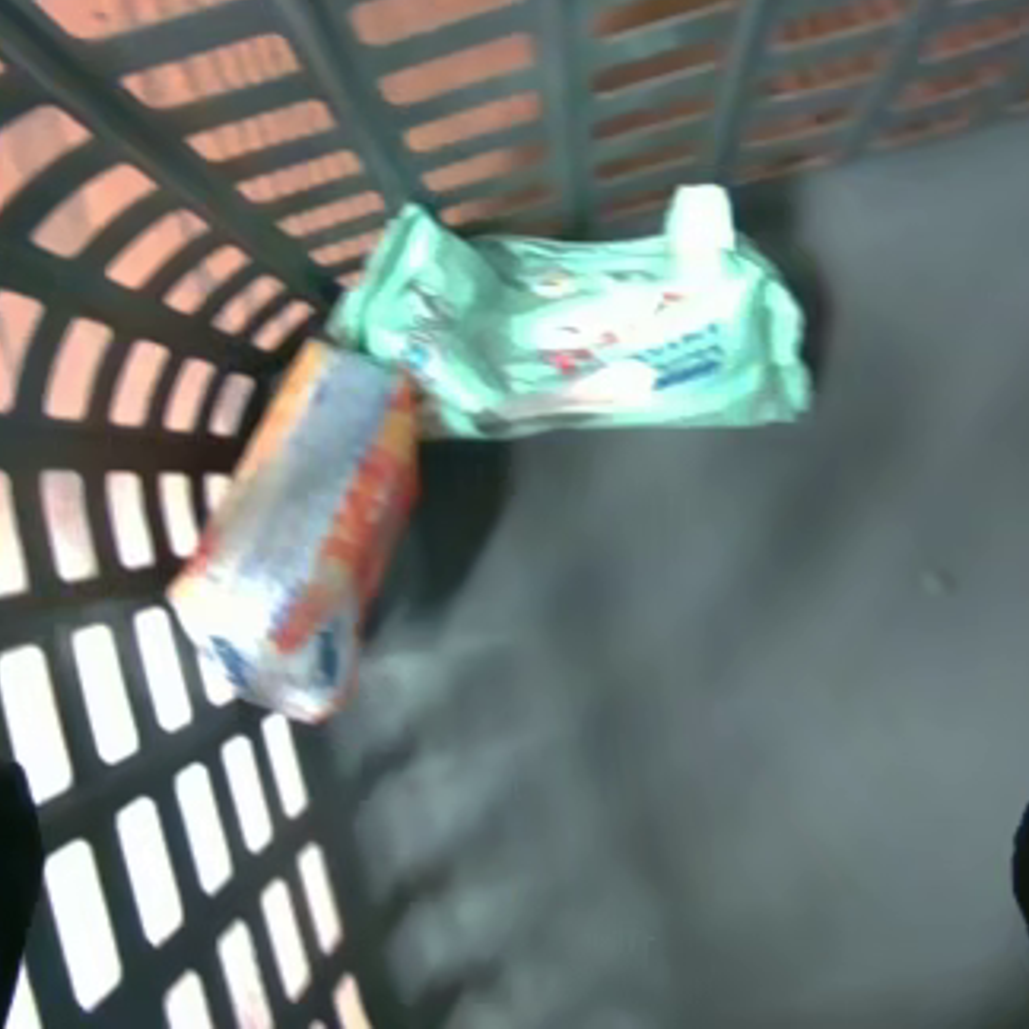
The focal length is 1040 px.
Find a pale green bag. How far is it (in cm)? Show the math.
Position in the image: (551, 335)
Endpoints: (331, 325), (791, 301)
Size in pixels = sqrt((791 - 331)^2 + (325 - 301)^2) = 461 px
Real size ≈ 11.0 cm
Distance from the camera = focal length * real size / size in pixels = 1040 * 11.0 / 461 = 24.8 cm
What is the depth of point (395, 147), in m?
0.197
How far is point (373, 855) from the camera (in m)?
0.289
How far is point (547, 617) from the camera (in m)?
0.290
